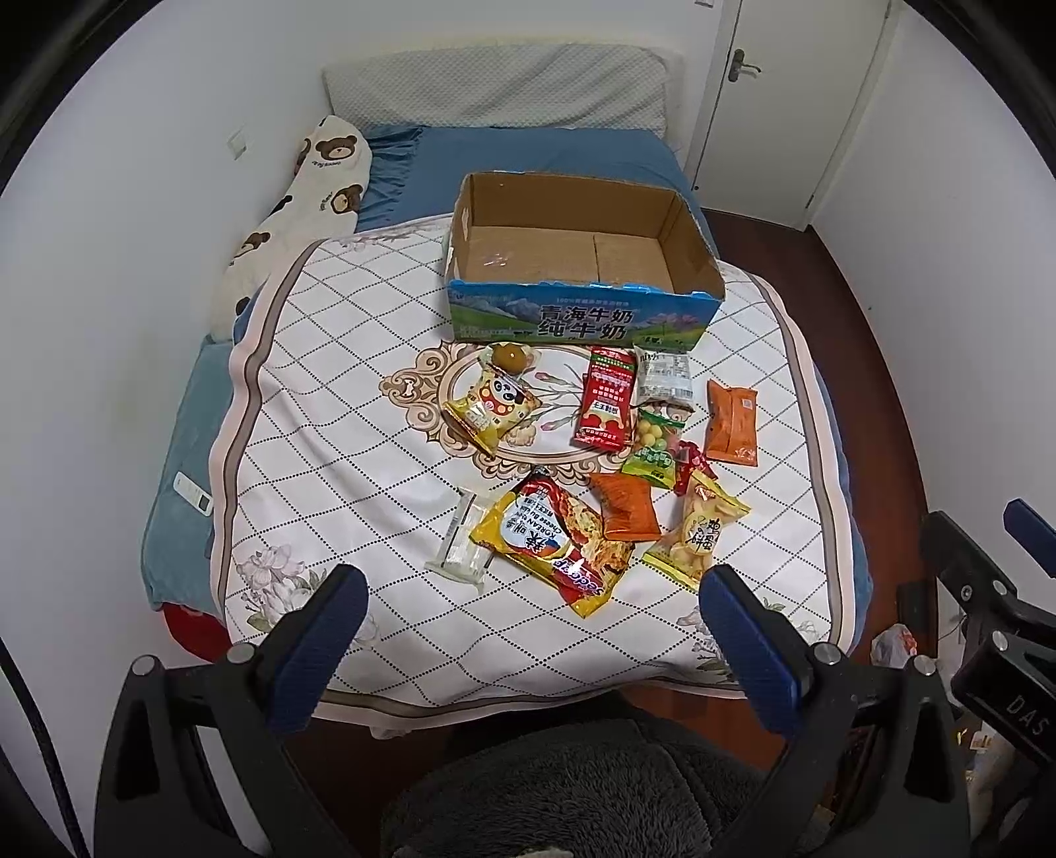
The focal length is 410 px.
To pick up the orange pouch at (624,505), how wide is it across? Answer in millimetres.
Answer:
60 mm
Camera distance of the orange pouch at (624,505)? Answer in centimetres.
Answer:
44.6 cm
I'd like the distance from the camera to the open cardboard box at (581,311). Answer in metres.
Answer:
0.439 m
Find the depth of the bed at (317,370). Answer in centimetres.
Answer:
45.0 cm
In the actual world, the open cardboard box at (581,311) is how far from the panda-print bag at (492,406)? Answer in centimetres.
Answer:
15.1 cm
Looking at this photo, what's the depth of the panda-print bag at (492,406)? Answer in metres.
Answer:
0.470 m
